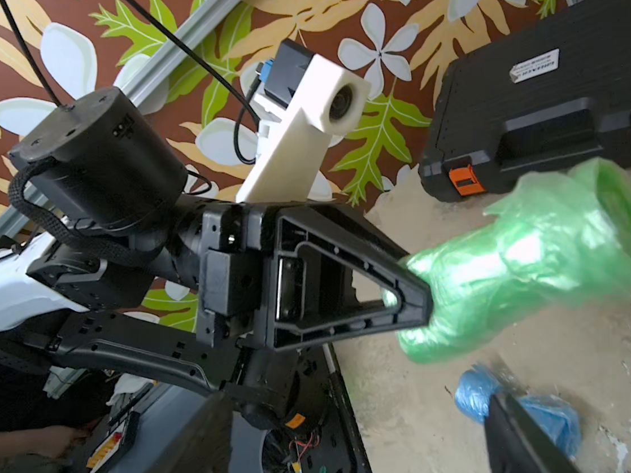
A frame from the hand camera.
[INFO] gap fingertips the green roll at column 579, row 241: 3 in.
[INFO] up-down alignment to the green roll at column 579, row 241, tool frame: Up 1 in.
